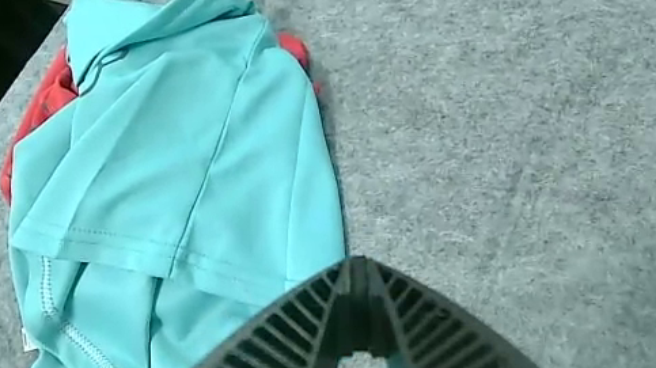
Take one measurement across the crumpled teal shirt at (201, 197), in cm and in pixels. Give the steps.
Physical size ~ 17.3 cm
Opposite edges: (9, 217), (336, 184)
Apparent size = sqrt((336 - 9)**2 + (217 - 184)**2) = 329 px
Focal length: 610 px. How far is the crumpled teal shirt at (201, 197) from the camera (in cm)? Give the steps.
Depth = focal length * physical size / apparent size = 610 * 17.3 / 329 = 32.1 cm
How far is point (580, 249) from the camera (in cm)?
29.0
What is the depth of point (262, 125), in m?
0.343
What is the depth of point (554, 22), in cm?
34.5
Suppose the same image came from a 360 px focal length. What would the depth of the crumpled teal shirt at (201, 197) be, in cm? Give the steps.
Depth = focal length * physical size / apparent size = 360 * 17.3 / 329 = 18.9 cm
